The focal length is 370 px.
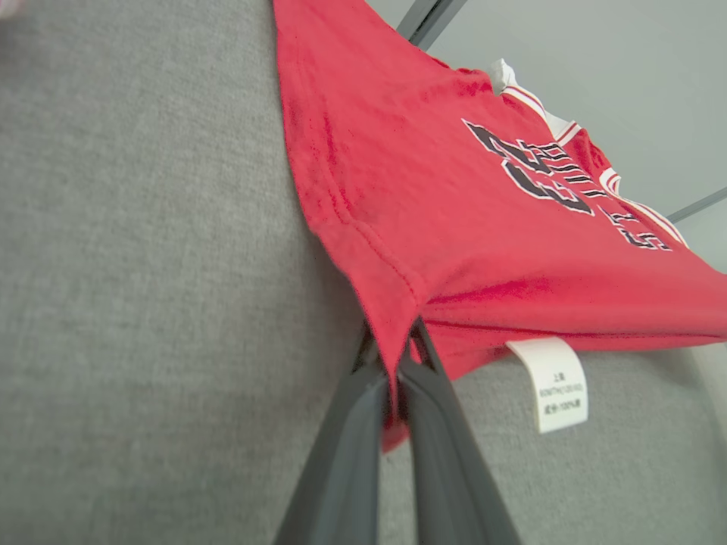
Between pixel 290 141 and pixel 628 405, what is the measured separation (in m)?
0.27

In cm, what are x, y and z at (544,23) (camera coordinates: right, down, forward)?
(30.1, -41.8, 59.8)

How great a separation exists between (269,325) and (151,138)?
3.09 inches

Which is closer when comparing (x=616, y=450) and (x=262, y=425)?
(x=262, y=425)

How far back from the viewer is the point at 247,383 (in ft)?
0.38

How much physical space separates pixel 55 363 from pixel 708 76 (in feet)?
3.44

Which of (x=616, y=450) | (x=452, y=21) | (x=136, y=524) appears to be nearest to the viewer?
(x=136, y=524)

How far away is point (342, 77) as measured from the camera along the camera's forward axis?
0.21m

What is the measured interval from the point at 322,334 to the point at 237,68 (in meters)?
0.13

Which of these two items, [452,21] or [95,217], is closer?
[95,217]

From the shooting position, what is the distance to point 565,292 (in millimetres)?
187

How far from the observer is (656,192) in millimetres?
982

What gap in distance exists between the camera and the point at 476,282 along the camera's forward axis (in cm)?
15.2

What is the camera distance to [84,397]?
0.317 ft

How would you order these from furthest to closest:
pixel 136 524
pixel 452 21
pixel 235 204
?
pixel 452 21 > pixel 235 204 > pixel 136 524

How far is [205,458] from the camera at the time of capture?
0.10m

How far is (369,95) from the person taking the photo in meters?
0.21

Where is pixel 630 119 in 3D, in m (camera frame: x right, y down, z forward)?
(0.586, -0.339, 0.762)

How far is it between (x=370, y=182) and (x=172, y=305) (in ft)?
0.32

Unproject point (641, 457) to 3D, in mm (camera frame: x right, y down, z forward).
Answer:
(187, 125, 223)

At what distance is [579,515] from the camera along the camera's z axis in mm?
171

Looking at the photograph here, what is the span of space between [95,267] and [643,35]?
86.5cm

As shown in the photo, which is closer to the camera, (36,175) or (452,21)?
(36,175)
